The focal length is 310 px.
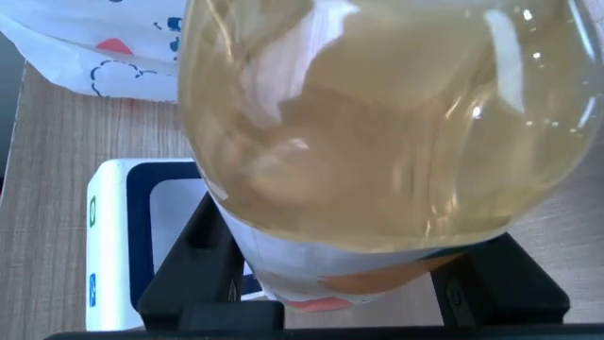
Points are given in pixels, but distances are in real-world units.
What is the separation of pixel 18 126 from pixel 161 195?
111 mm

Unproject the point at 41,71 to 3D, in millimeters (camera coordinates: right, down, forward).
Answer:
(-170, -64, 201)

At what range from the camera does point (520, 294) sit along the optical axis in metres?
0.07

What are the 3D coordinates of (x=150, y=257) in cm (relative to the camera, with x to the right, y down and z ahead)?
(-8.0, 4.7, 16.3)

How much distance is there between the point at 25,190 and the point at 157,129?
0.306 feet

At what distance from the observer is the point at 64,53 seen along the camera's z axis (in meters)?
0.20

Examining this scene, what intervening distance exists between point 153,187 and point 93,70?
0.328 ft

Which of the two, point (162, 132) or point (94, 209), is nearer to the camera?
point (94, 209)

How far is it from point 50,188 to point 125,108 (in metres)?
0.08

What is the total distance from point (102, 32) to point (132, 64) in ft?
0.08

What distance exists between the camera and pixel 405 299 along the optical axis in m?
0.31

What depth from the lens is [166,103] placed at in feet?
0.84

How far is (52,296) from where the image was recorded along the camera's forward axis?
6.95 inches

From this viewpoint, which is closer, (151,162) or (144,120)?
(151,162)

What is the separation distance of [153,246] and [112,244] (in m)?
0.02

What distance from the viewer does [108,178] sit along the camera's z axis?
17.0cm

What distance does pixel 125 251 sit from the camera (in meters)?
0.16

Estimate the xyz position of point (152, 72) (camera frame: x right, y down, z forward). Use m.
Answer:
(-0.108, -0.070, 0.223)

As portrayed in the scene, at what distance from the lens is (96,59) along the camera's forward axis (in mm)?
207

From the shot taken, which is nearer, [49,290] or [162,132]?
[49,290]

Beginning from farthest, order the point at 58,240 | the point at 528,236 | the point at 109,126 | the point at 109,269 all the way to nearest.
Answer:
the point at 528,236 > the point at 109,126 > the point at 58,240 > the point at 109,269

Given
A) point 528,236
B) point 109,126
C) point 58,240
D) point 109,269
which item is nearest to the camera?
point 109,269

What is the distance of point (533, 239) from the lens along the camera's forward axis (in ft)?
1.08
